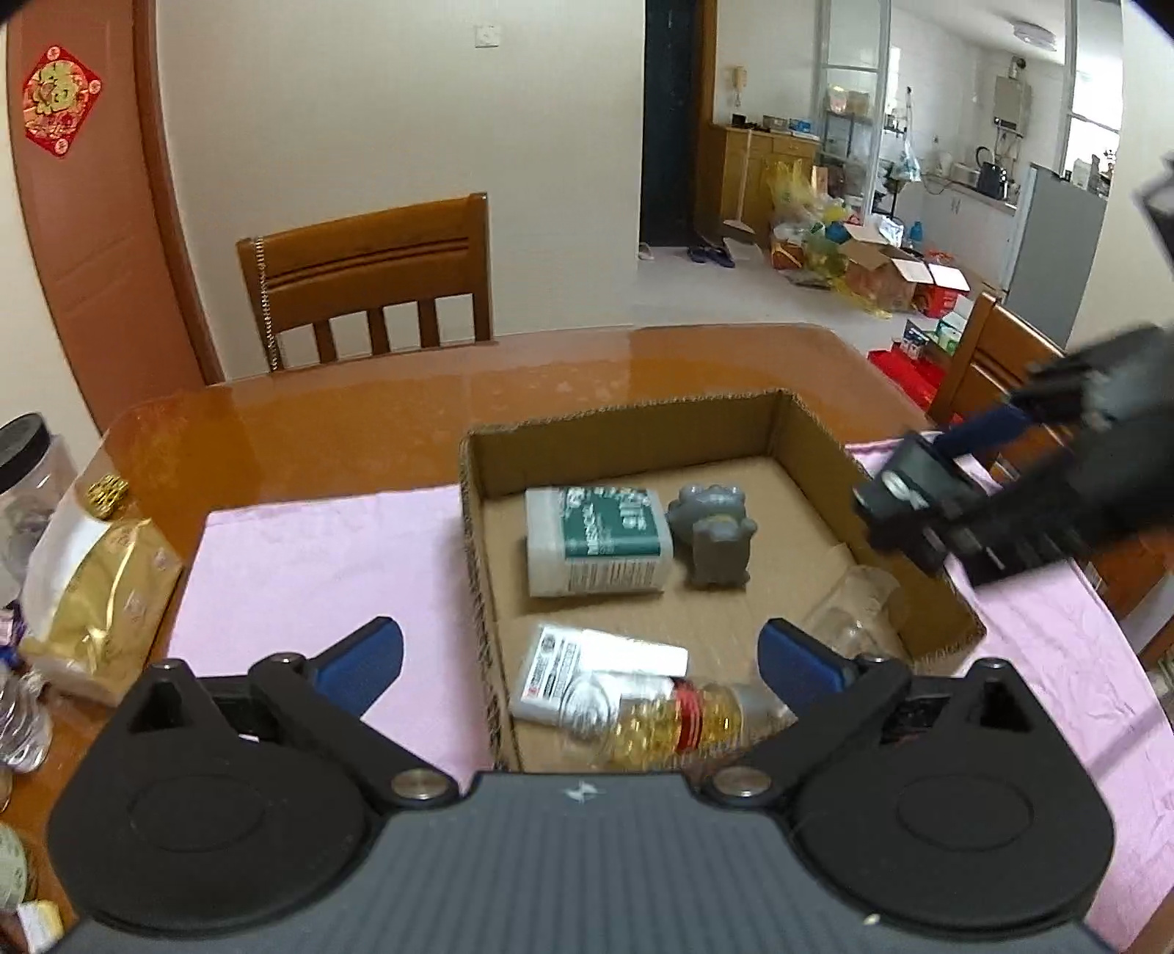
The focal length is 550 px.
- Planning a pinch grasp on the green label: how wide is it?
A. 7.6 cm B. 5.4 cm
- B
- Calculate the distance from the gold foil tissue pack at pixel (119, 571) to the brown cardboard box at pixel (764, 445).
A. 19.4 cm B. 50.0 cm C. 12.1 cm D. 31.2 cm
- B
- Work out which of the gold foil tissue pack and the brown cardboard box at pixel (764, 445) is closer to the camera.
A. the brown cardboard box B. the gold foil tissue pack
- B
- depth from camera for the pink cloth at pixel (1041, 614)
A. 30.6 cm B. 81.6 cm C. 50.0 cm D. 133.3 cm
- A
